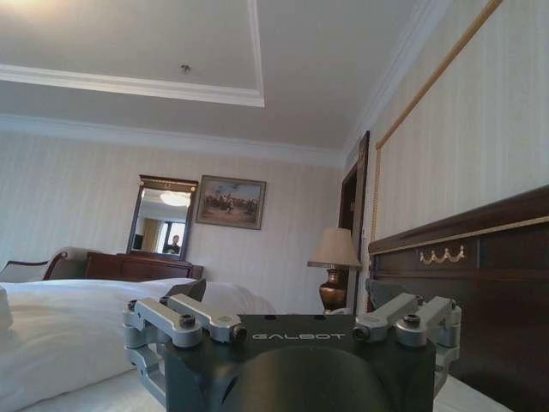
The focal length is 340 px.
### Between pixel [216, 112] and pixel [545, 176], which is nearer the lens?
Pixel [545, 176].

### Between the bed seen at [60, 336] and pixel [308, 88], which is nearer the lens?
The bed seen at [60, 336].

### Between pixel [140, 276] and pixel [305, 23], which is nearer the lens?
Pixel [305, 23].

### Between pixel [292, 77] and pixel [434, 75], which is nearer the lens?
Pixel [434, 75].

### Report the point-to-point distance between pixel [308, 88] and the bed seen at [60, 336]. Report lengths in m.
2.65 m.

